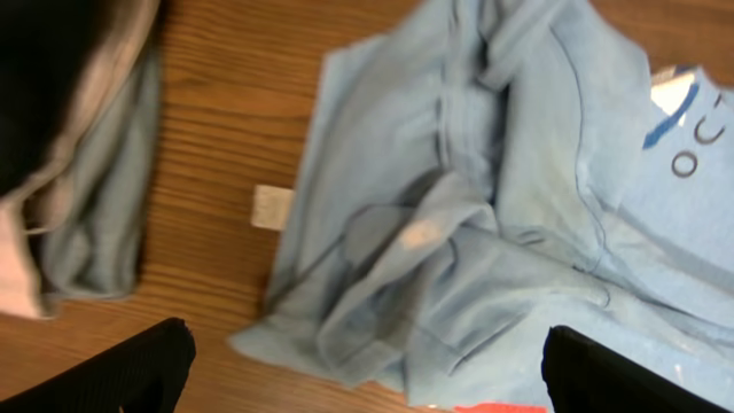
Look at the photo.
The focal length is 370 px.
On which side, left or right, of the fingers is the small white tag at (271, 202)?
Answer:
left
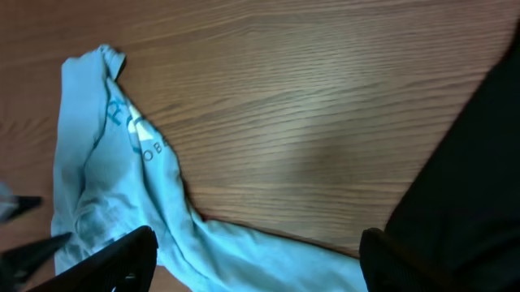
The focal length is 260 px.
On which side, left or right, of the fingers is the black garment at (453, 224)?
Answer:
right
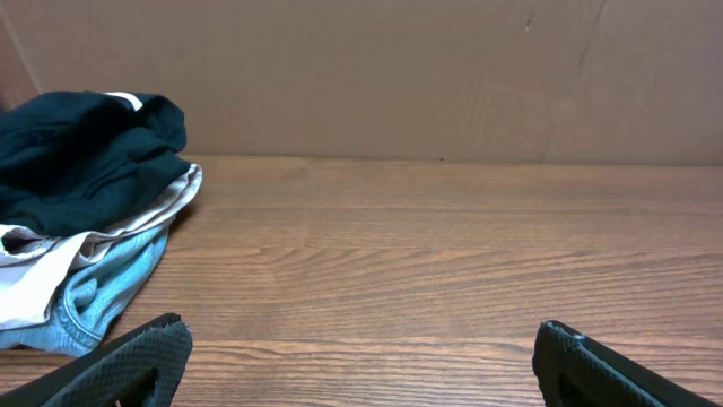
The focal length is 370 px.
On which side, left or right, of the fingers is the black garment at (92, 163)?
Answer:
left
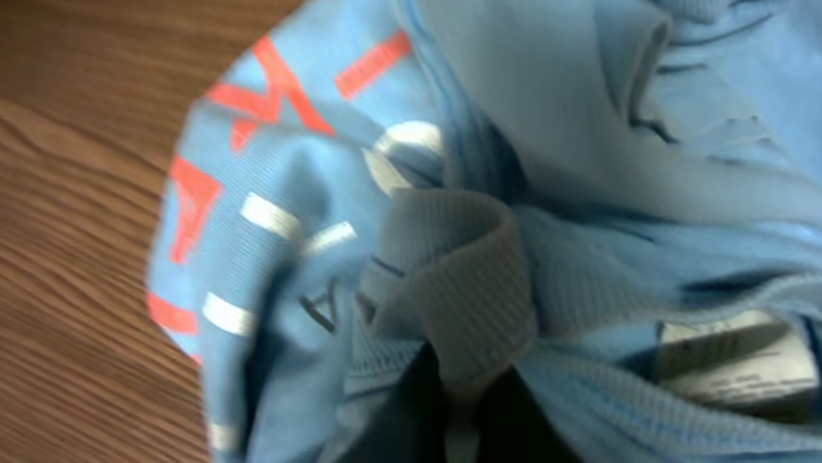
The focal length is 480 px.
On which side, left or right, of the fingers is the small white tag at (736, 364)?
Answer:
right
